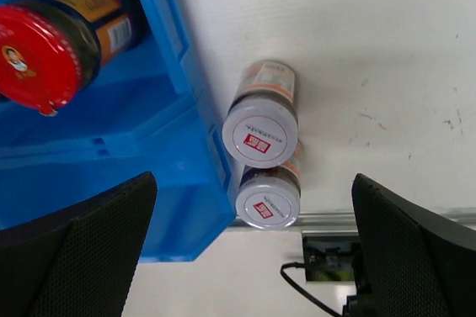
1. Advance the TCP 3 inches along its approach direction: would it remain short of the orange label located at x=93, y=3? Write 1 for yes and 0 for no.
1
